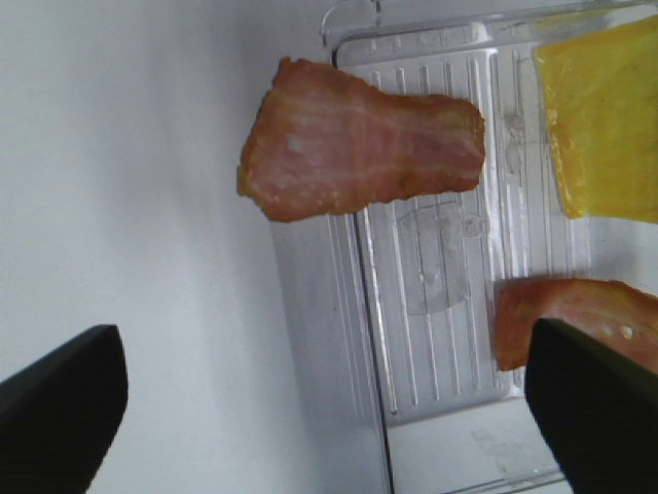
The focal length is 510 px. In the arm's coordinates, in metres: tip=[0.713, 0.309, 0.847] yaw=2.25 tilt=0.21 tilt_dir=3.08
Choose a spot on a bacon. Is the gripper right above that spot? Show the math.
Bacon: pixel (334, 146)
Going straight down, the gripper lands at: (286, 242)
Error right in the picture ≈ 0.011 m
Error up in the picture ≈ 0.047 m
Picture right, in the arm's axes = (cos(yaw), sin(yaw)) = (cos(2.25), sin(2.25)) = (-0.628, 0.778)
Picture up, in the arm's axes = (-sin(yaw), cos(yaw)) = (-0.778, -0.628)
Move = error right * picture right + error up * picture up = 0.011 * (-0.628, 0.778) + 0.047 * (-0.778, -0.628) = (-0.043, -0.021) m
Target = tip + move = (0.713, 0.309) + (-0.043, -0.021) = (0.670, 0.288) m
Distance to move = sqrt((-0.043)^2 + (-0.021)^2) = 0.048 m
Lined up (within 0.02 m)? 0.048 >= 0.02, so no
